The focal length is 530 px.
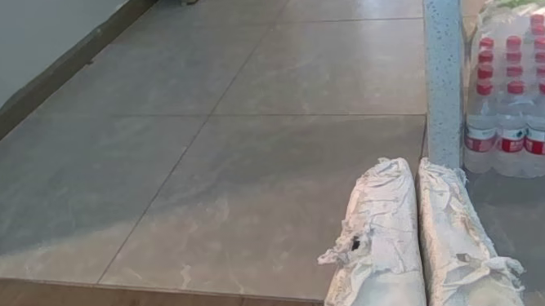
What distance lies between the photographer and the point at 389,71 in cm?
159.4

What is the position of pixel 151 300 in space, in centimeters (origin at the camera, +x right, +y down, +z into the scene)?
(-22.7, 28.4, 103.7)

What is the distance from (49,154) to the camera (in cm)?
154.6

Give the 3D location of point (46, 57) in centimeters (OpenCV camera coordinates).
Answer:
(-69.0, -29.0, 183.8)

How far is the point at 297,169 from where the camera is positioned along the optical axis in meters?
1.286

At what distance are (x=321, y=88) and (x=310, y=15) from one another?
0.545m

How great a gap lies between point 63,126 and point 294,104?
668 mm

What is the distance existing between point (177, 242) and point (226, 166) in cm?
26.2

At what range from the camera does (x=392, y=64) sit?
1.628m

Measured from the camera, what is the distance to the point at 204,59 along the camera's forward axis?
186.1cm

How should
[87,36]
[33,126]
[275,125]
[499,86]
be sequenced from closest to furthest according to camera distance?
[499,86] < [275,125] < [33,126] < [87,36]

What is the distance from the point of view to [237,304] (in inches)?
38.47

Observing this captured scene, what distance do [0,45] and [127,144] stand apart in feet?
1.620

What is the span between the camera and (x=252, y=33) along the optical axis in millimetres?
1963

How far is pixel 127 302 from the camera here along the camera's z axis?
1.047 m

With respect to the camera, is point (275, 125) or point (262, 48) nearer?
point (275, 125)

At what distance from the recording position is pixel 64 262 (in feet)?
3.862

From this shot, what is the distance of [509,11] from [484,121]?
386 millimetres

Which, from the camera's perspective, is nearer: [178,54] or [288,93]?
[288,93]

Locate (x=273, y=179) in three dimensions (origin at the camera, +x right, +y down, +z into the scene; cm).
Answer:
(0.6, 6.4, 127.3)

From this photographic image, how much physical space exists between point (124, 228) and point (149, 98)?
0.576 meters

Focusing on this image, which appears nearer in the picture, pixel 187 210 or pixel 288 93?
pixel 187 210

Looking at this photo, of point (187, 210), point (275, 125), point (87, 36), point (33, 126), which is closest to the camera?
point (187, 210)
